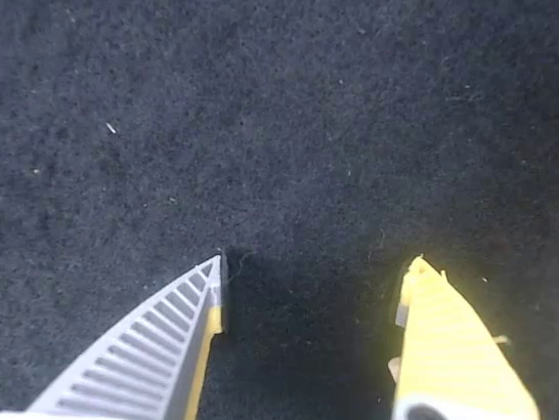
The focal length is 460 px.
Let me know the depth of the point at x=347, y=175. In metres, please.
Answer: Estimated at 0.126 metres.
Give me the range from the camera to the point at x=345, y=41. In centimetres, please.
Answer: Approximately 12.2 centimetres.
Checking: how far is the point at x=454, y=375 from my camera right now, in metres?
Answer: The point at x=454, y=375 sits about 0.083 metres away.
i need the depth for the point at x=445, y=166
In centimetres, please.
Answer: 12.6 centimetres.
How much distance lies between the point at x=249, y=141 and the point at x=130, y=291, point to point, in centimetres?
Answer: About 5.3 centimetres, straight-line.
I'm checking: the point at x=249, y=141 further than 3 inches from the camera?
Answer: Yes.
